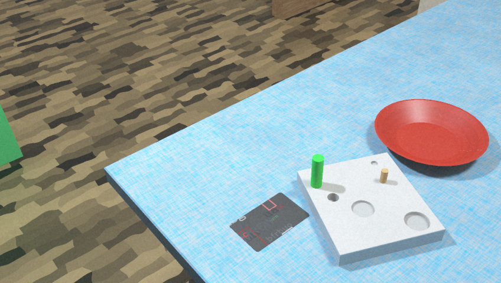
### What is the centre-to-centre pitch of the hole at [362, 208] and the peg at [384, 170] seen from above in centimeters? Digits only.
5.6

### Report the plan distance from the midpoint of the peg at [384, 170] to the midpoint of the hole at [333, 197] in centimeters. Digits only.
7.1

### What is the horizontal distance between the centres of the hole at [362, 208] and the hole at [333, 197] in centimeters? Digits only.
3.8

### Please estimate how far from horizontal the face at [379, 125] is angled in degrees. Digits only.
34

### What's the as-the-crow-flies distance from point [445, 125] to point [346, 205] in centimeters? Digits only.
24.3

